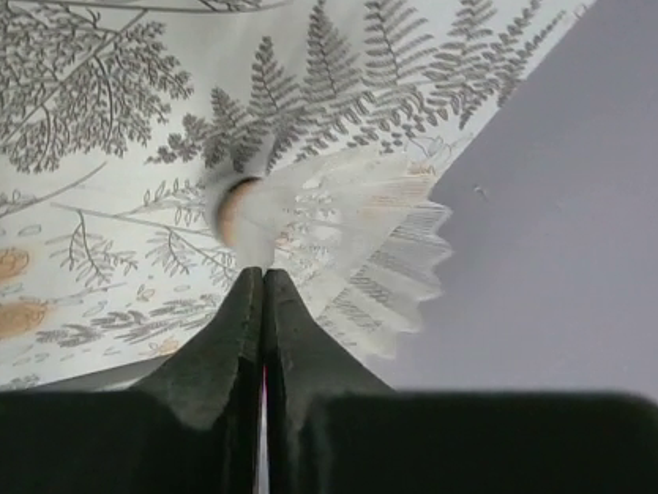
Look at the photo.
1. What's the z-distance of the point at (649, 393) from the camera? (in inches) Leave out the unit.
12.4
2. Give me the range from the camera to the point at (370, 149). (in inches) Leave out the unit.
9.6
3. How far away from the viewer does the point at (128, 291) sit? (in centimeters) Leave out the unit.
25.1
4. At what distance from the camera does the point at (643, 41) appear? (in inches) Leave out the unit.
11.0
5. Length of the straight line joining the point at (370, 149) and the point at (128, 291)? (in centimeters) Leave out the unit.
11.4
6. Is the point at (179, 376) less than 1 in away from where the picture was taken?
No
